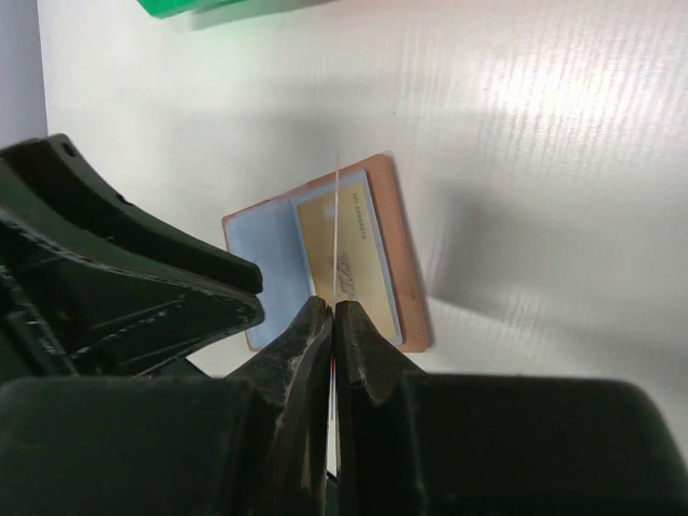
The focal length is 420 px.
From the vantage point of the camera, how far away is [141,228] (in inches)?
7.83

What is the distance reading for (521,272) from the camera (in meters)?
0.18

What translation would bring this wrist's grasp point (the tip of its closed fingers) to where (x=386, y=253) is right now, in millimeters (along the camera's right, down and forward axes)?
(26, -19, 70)

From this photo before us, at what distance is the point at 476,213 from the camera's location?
188 mm

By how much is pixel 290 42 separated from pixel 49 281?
18.2cm

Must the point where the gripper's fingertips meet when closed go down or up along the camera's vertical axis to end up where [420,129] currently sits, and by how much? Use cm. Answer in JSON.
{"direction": "up", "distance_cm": 7.8}

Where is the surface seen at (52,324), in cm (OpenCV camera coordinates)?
(-11.1, 2.7, 16.0)

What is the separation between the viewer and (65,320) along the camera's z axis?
0.17 meters

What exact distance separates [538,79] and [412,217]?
8.0 cm

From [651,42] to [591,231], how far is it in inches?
2.59

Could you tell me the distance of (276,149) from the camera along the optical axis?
0.27 metres

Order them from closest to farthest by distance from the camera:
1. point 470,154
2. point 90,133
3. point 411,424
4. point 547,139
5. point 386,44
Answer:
point 411,424
point 547,139
point 470,154
point 386,44
point 90,133

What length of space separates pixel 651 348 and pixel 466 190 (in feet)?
0.31

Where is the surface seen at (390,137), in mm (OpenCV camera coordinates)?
(25, -59, 212)

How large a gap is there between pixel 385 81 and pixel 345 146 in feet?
0.13

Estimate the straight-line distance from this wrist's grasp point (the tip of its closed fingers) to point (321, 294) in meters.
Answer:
0.11

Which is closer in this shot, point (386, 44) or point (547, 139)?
point (547, 139)

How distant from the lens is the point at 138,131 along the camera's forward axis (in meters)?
0.39

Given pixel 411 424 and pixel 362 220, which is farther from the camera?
pixel 362 220

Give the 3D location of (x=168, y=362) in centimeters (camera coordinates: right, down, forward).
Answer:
(-7.6, 4.8, 18.5)

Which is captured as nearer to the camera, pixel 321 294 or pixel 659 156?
pixel 659 156

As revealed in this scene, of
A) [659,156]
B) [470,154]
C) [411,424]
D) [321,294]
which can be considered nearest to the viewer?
[411,424]

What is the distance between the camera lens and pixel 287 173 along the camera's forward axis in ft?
0.87

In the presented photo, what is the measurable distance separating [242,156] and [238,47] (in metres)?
0.07

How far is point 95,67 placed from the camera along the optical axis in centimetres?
43.9

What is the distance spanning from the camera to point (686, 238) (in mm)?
141

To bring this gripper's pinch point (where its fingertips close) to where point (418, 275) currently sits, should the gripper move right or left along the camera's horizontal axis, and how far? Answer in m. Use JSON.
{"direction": "right", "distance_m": 0.041}
